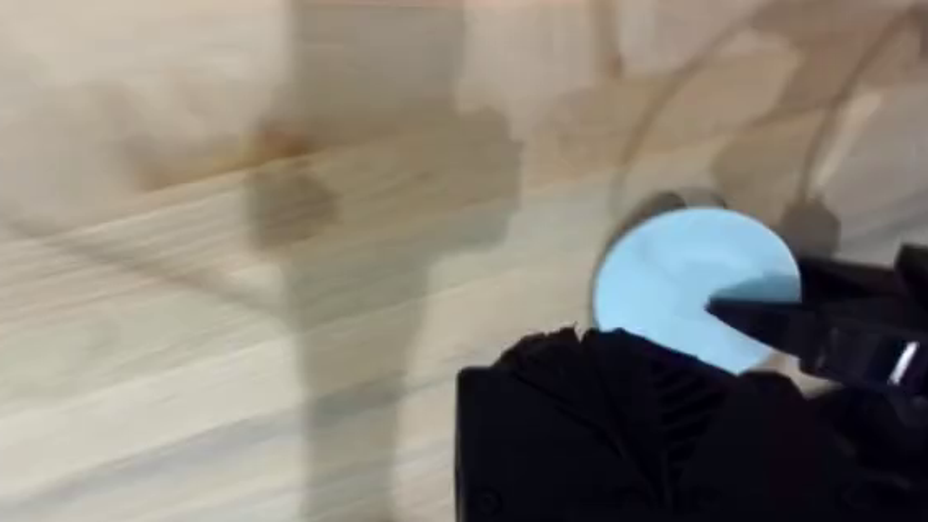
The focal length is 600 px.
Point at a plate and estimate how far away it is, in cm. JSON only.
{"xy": [670, 269], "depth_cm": 35.8}
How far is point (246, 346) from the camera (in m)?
0.315
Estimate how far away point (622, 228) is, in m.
0.354
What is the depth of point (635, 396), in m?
0.160
